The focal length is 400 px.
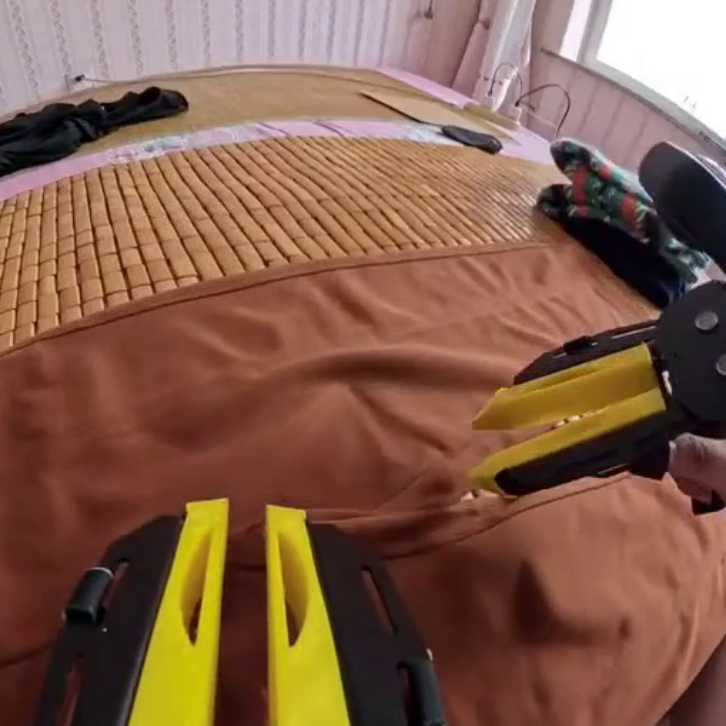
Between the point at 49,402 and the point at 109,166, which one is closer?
the point at 49,402

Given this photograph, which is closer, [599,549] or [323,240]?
[599,549]

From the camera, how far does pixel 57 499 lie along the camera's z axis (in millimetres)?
179

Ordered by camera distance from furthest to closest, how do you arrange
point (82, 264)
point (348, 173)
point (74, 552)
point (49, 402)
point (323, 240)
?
point (348, 173) → point (323, 240) → point (82, 264) → point (49, 402) → point (74, 552)

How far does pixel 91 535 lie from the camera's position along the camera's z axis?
17.2cm

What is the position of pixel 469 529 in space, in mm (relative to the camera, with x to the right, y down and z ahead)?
(69, 95, 231)

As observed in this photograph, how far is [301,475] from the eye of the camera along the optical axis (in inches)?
9.24

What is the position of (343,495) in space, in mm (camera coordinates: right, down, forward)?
(-10, 78, 232)

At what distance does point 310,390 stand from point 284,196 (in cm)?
33.6

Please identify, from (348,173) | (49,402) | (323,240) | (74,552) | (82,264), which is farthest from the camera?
(348,173)

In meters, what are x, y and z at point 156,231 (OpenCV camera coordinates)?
(-0.219, -0.164, 0.419)

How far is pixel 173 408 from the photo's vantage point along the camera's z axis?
250mm

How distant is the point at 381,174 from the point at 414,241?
8.21 inches

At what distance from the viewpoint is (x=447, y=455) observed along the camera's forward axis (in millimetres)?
267

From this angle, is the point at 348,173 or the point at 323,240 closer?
the point at 323,240

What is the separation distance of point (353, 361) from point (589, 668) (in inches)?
10.80

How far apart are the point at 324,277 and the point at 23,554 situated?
1.135 feet

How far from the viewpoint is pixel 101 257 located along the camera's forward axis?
36.9 centimetres

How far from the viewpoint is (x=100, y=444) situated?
21.4cm

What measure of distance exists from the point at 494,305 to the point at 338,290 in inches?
6.72

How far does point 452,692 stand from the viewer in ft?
0.541

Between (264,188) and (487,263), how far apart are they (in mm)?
295

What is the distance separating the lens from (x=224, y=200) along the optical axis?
0.489 metres
